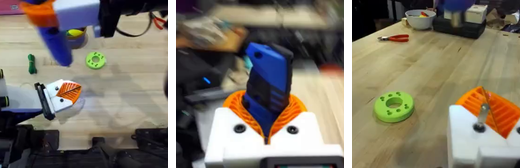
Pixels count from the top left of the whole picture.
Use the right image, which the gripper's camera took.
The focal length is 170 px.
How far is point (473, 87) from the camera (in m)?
0.481
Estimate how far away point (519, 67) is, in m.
0.587
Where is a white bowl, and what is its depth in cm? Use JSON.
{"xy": [419, 17], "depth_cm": 78.5}
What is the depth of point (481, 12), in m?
0.750
